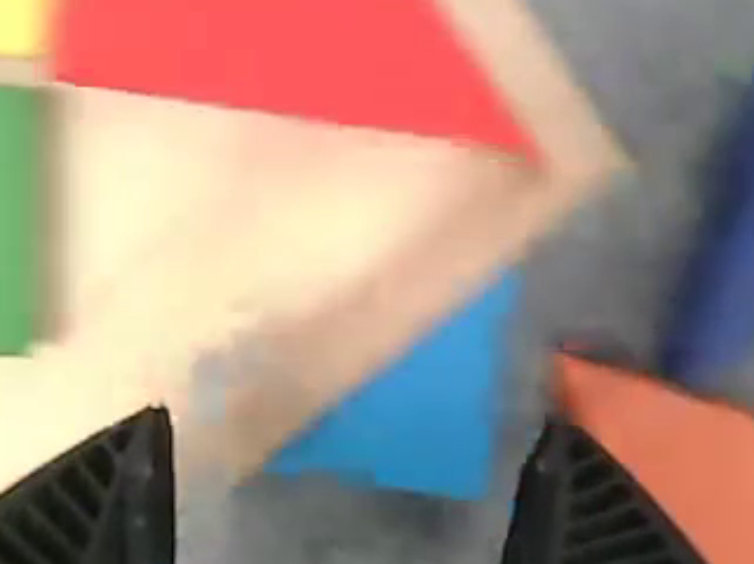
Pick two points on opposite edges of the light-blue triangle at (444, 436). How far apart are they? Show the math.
Physical size ≈ 2.4 cm
Edge pixels: (387, 364), (485, 488)
Apparent size = √((485 - 387)² + (488 - 364)²) = 158 px
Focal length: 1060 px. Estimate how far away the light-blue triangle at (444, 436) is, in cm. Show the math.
Distance = focal length · physical size / apparent size = 1060 · 2.4 / 158 = 16.1 cm
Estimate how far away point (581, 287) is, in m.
0.167
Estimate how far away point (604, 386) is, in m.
0.161
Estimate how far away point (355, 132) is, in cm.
15.5
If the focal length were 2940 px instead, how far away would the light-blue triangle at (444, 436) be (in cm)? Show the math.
Distance = focal length · physical size / apparent size = 2940 · 2.4 / 158 = 44.7 cm
